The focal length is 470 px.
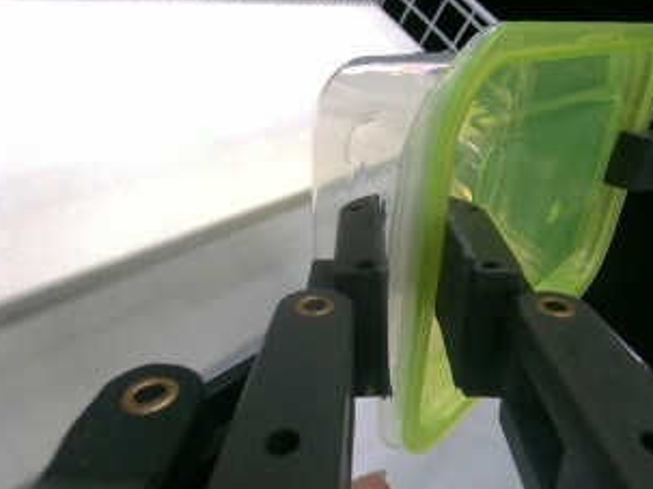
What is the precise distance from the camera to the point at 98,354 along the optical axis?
0.331m

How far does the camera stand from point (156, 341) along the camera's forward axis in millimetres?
350

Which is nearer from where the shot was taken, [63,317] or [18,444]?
[18,444]

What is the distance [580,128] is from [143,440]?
0.606 feet

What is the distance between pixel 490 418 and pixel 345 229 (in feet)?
1.336

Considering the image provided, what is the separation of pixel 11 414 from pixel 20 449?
22 millimetres

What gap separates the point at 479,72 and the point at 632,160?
0.123 metres

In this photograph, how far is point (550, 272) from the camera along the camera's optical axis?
0.206 metres

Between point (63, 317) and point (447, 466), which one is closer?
point (63, 317)

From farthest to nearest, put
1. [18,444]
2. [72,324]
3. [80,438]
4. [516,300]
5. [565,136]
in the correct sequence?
[72,324] > [18,444] > [565,136] > [516,300] > [80,438]

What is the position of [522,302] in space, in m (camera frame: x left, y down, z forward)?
(-0.032, 0.010, 0.074)

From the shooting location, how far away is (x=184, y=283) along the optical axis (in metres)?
0.386

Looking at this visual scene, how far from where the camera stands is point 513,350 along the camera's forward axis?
0.075 metres

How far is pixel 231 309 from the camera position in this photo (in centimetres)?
38.8

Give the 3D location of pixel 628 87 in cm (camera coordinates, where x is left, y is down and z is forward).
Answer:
(-11.9, -6.2, 17.2)

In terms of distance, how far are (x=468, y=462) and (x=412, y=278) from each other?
0.369 meters

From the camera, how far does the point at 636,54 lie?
164mm

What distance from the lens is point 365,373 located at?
0.086 m

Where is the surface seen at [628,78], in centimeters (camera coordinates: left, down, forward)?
(-11.7, -6.5, 17.0)

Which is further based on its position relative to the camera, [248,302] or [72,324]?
[248,302]

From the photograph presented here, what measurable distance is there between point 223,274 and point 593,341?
1.184 ft

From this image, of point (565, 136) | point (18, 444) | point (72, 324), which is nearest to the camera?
point (565, 136)

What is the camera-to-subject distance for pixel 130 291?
365mm
